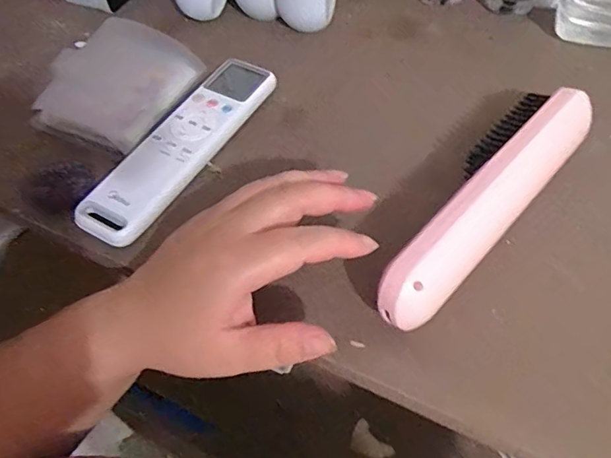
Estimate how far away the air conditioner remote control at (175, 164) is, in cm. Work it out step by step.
Edges: (261, 68), (93, 236)
Physical size parallel to the image plane ≈ 16.4 cm
Apparent size = √((261 - 93)² + (236 - 68)²) = 238 px
Focal length ≈ 520 px
Depth = focal length × physical size / apparent size = 520 × 16.4 / 238 = 35.8 cm
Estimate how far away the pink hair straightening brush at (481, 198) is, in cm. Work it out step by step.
Edges: (579, 89), (383, 320)
Physical size parallel to the image plane ≈ 17.0 cm
Apparent size = √((579 - 383)² + (320 - 89)²) = 303 px
Depth = focal length × physical size / apparent size = 520 × 17.0 / 303 = 29.2 cm
